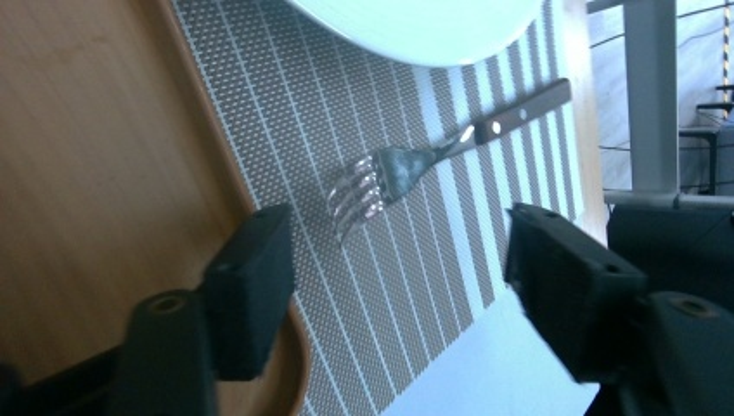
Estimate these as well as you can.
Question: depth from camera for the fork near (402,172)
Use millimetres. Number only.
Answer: 164

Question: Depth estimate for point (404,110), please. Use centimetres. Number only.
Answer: 16.2

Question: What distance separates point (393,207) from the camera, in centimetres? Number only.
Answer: 16.4

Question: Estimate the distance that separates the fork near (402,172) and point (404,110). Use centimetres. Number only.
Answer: 2.7

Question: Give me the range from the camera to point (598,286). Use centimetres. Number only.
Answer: 6.7

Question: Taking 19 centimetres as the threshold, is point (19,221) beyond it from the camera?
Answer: no

